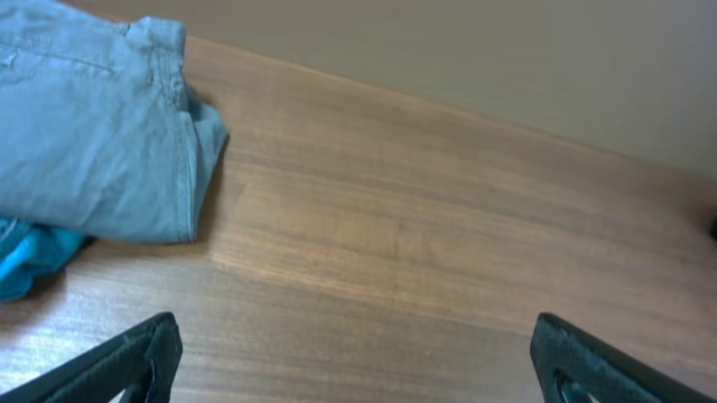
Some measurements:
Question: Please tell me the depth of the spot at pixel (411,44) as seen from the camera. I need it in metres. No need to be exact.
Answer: That's 0.53 metres.

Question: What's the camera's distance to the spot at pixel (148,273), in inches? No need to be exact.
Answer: I'd say 11 inches.

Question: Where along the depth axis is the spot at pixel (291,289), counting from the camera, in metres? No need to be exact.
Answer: Roughly 0.30 metres from the viewpoint.

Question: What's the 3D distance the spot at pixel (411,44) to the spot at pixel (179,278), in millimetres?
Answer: 435 millimetres or so.

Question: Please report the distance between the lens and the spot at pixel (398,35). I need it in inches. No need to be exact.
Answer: Somewhere near 20 inches.

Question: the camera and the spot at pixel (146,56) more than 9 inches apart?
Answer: yep

